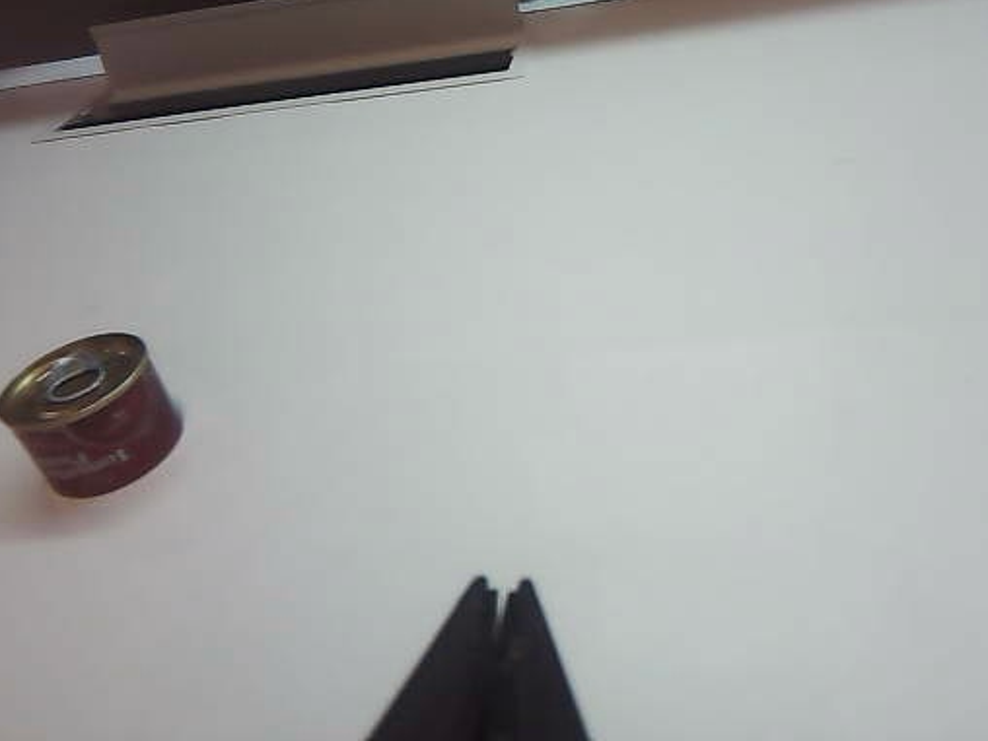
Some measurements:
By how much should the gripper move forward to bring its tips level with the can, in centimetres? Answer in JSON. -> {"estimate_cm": 17.9}
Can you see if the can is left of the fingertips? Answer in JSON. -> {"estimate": true}
